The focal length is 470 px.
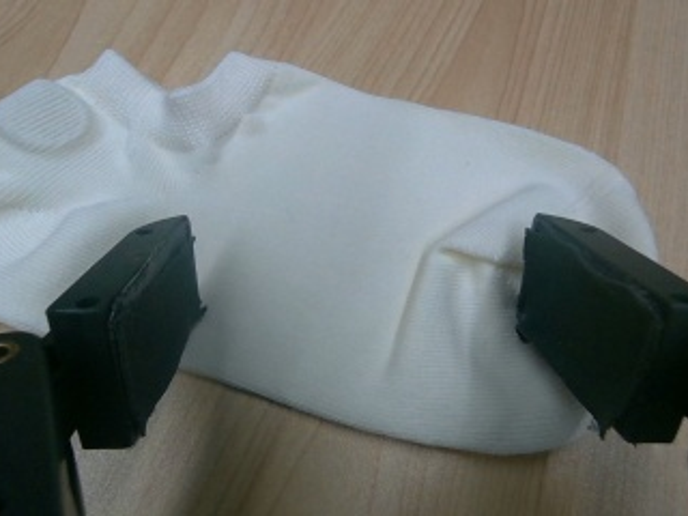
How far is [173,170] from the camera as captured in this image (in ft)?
0.337

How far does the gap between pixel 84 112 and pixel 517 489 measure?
0.121 metres

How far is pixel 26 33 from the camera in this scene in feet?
0.458

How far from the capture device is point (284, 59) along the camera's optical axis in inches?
5.42

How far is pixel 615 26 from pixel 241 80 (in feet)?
0.385

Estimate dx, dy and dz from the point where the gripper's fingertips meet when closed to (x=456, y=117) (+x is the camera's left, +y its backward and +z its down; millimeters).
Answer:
(-24, -14, -40)

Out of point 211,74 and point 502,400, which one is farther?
point 211,74

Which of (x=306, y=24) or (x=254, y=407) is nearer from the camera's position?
(x=254, y=407)

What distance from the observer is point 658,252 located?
0.108 m

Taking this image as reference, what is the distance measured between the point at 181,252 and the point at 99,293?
0.020 m

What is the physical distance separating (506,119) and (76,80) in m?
0.120

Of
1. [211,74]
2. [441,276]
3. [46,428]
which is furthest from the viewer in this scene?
[211,74]

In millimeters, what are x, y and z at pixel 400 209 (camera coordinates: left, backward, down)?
(-12, -102, -10)

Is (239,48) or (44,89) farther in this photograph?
(239,48)

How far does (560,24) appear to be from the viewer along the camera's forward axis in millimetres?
148

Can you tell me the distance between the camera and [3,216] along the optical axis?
3.78 inches

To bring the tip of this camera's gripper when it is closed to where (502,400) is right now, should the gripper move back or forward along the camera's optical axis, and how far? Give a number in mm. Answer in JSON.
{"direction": "back", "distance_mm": 17}

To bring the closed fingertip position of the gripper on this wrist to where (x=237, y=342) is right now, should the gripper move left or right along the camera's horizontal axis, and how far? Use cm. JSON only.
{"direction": "left", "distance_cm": 2.9}

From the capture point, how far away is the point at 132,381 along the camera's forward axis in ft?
0.214

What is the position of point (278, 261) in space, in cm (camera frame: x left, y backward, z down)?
(1.5, -10.7, 0.1)

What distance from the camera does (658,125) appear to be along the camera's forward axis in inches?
5.14

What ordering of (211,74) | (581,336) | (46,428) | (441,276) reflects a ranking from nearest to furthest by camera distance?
(46,428) < (581,336) < (441,276) < (211,74)

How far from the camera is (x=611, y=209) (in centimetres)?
10.3

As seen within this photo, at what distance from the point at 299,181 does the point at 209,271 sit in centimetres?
2.8

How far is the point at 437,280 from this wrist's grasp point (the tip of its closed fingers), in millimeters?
18

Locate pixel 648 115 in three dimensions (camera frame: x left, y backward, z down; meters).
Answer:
(-0.085, -0.132, -0.040)

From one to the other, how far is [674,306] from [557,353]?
2.4cm
